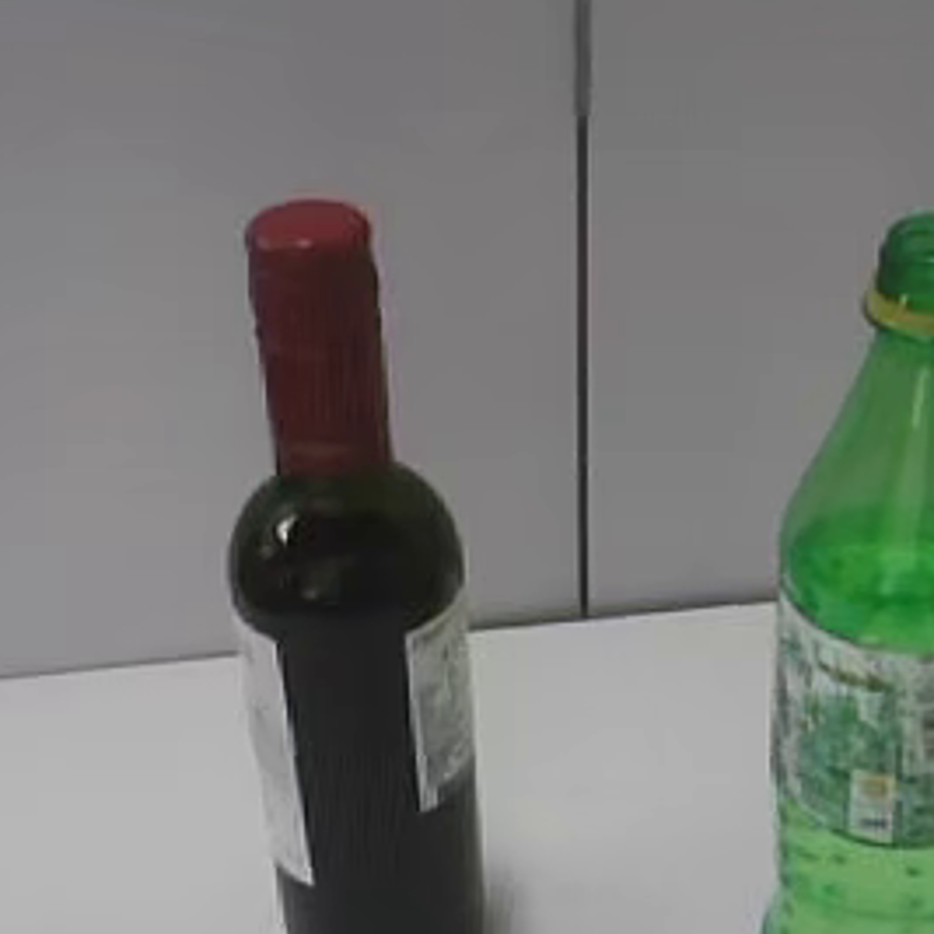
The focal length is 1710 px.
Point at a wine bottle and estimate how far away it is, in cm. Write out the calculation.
Position in the image: (351, 683)
Edge pixels: (234, 615), (465, 598)
Size in pixels = √((465 − 234)² + (615 − 598)²) = 232 px
Real size ≈ 5.6 cm
Distance from the camera = focal length × real size / size in pixels = 1710 × 5.6 / 232 = 41.3 cm
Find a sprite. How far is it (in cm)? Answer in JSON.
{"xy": [900, 683], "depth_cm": 36.3}
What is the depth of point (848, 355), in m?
0.592
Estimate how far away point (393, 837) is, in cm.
44.8
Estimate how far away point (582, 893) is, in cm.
51.6
